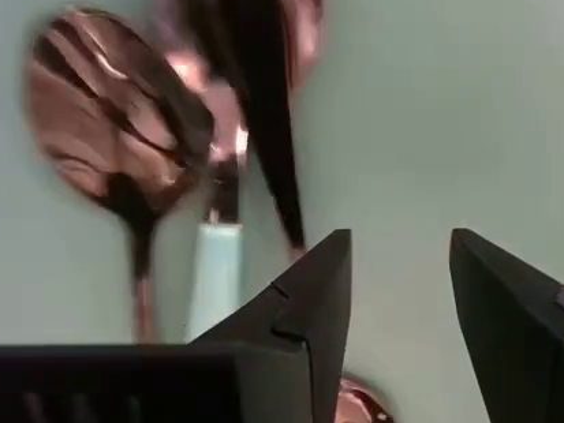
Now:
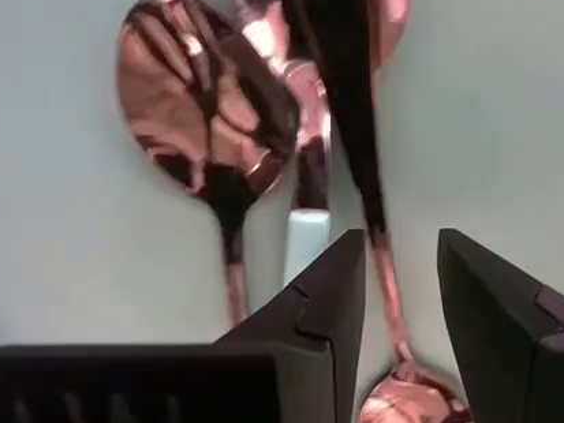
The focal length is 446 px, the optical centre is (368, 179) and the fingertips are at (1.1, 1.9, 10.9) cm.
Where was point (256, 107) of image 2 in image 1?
[168, 121]
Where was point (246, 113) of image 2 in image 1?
[157, 128]
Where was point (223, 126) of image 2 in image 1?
[132, 139]
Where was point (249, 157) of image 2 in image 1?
[159, 170]
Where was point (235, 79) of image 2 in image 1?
[147, 95]
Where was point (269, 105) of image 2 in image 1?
[182, 121]
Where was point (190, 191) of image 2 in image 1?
[99, 203]
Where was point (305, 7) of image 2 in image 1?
[224, 37]
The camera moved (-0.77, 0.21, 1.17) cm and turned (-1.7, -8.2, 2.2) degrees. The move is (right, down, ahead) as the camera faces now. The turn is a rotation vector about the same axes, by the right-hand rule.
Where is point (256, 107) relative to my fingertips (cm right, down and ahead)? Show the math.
In image 1: (168, 121)
Lens distortion: small
Corrected for the turn = (168, 121) rotated by (1.7, 8.2, -2.2) degrees = (238, 117)
Disparity in x = 238 − 256 = -18 px
Pixels from centre = 238 − 368 = -130 px
Depth = (focal length × move right − pixels from centre × move ahead) / disparity = (446 × (-0.77) − (-130) × 1.17) / (-18) = (-343.42 − (-152.1)) / (-18) = -191.32 / (-18) = 10.6 cm
Right of the camera = (x − centre x) × depth / focal length = (256 − 368) × 10.6 / 446 = -2.7 cm
Down from the camera = (y − centre y) × depth / focal length = (107 − 179) × 10.6 / 446 = -1.7 cm
From the fingertips = (right, down, depth) − fingertips = (-2.7, -1.7, 10.6) − (1.1, 1.9, 10.9) = (-3.8, -3.6, -0.3) cm
Would the fingertips close on that exact spot? no
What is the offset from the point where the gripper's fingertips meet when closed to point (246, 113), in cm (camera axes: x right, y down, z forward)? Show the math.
In image 1: (157, 128)
Lens distortion: small
Corrected for the turn = (157, 128) rotated by (1.7, 8.2, -2.2) degrees = (228, 124)
Disparity in x = 228 − 246 = -18 px
Pixels from centre = 228 − 368 = -140 px
Depth = (focal length × move right − pixels from centre × move ahead) / disparity = (446 × (-0.77) − (-140) × 1.17) / (-18) = (-343.42 − (-163.8)) / (-18) = -179.62 / (-18) = 10.0 cm
Right of the camera = (x − centre x) × depth / focal length = (246 − 368) × 10.0 / 446 = -2.7 cm
Down from the camera = (y − centre y) × depth / focal length = (113 − 179) × 10.0 / 446 = -1.5 cm
From the fingertips = (right, down, depth) − fingertips = (-2.7, -1.5, 10.0) − (1.1, 1.9, 10.9) = (-3.8, -3.4, -0.9) cm
Would the fingertips close on that exact spot? no
